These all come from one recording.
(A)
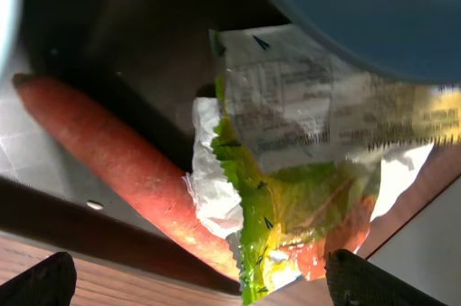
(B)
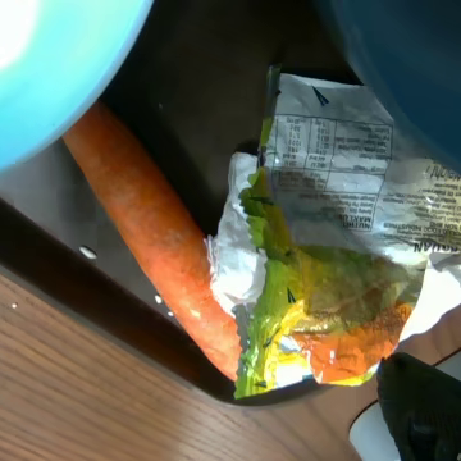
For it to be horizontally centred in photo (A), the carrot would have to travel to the right.
